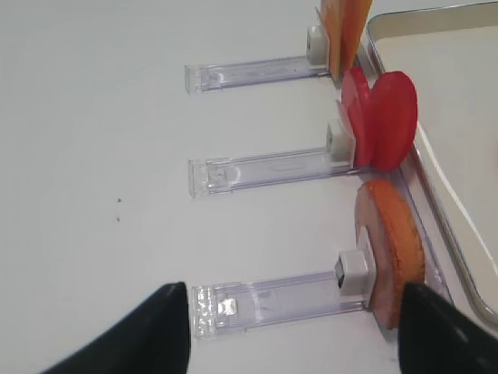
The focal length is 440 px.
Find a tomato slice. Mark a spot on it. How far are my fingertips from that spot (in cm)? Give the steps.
Where the fingertips would meet: pixel (294, 299), depth ≈ 12.1 cm
Tomato slice: pixel (393, 94), depth ≈ 36.0 cm
Forward = object depth − fingertip depth = 36.0 − 12.1 = 23.9 cm
Right of the fingertips ≈ 8.2 cm
Down from the fingertips ≈ -11.1 cm
Total distance = √(forward² + right² + down²) = √(23.9² + 8.2² + (-11.1)²) = 27.6 cm
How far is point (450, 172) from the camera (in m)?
0.406
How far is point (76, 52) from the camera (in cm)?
52.2
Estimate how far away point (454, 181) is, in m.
0.400
